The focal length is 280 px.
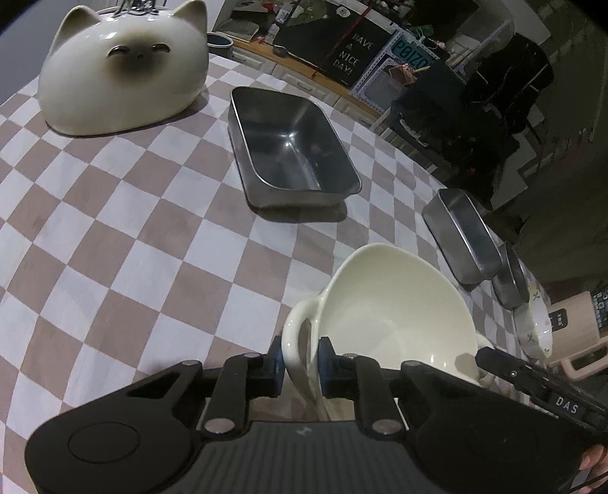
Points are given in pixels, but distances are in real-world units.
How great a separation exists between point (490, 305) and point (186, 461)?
459 millimetres

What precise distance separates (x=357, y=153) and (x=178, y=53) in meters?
0.250

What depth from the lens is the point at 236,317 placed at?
0.189 meters

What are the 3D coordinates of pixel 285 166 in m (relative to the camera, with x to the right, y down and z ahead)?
(-0.018, -0.113, 0.271)

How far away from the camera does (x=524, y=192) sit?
194.3 centimetres

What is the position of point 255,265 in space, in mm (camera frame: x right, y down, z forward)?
(-36, -9, 212)

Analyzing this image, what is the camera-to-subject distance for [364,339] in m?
0.196

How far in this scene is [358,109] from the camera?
164.7cm

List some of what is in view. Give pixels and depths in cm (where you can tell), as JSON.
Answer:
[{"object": "cream two-handled bowl", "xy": [399, 304], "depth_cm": 21.0}, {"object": "checkered tablecloth", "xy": [114, 236], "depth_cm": 16.6}, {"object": "rectangular steel tray", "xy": [293, 148], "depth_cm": 28.8}, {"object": "floral plate", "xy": [536, 331]}, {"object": "beige mug", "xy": [574, 327]}]

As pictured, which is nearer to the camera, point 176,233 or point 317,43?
point 176,233

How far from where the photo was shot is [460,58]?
1.146m

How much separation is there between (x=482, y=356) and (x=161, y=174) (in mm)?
305

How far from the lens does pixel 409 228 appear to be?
329 mm

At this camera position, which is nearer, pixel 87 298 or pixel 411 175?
pixel 87 298

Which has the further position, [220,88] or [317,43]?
[317,43]

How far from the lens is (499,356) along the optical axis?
190mm

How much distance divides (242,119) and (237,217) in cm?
11.4

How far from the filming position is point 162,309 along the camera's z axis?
0.548ft
